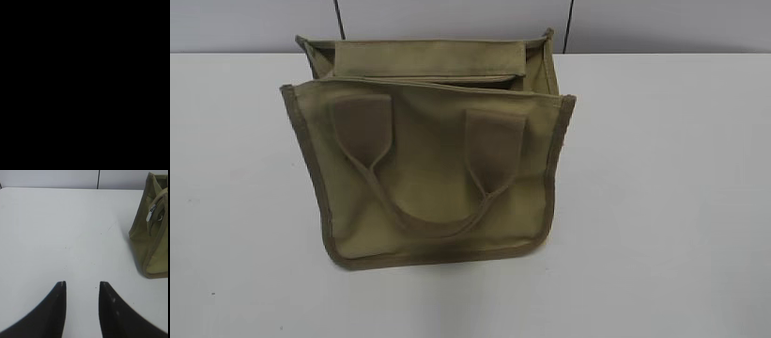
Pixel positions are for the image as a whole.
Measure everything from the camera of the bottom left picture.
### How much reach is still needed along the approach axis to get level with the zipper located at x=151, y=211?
0.269 metres

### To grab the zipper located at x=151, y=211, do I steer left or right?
right

